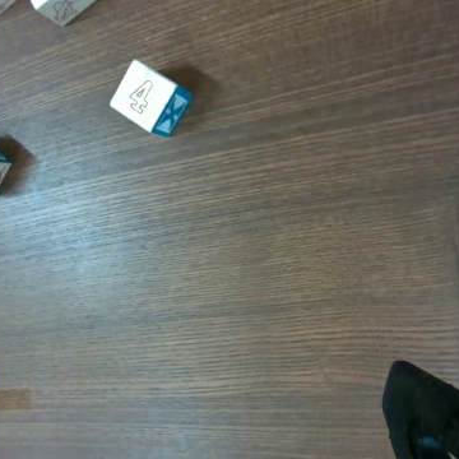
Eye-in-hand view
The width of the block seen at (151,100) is 4 cm.
